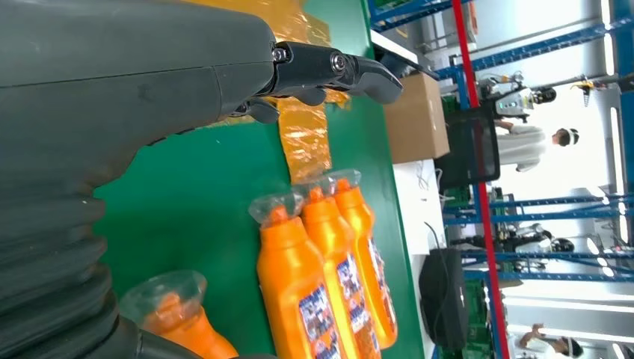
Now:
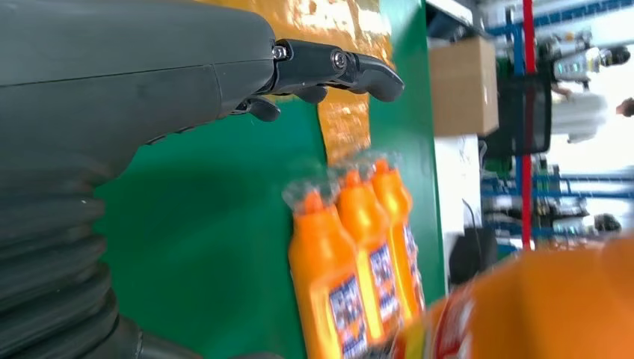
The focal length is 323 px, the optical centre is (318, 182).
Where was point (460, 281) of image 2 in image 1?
[432, 302]
